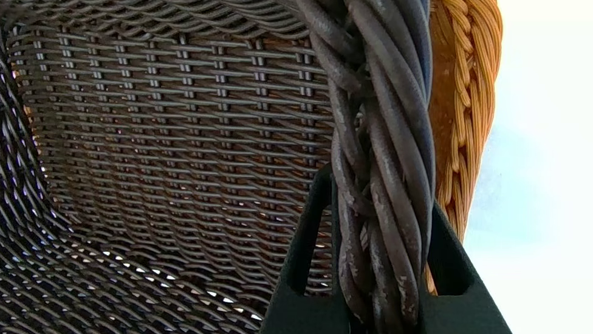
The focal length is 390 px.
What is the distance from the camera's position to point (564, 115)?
0.34 metres

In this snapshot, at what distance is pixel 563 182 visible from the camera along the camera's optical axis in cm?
35.0

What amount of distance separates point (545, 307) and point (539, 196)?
12.6 centimetres

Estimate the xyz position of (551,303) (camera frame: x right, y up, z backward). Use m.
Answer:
(0.268, -0.144, -0.385)

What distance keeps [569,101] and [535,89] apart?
0.03m

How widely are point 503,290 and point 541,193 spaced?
0.388 ft

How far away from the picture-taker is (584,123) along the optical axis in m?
0.33

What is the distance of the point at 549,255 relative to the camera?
14.68 inches

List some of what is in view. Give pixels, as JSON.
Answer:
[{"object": "orange-tan basket", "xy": [460, 107]}]

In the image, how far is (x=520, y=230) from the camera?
381 millimetres

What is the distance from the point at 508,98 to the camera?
354 millimetres

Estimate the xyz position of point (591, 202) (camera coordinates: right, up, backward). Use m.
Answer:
(0.275, -0.033, -0.343)

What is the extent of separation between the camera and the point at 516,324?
409 millimetres

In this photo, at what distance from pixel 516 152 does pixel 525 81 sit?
6.7 cm

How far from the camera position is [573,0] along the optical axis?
0.31 m
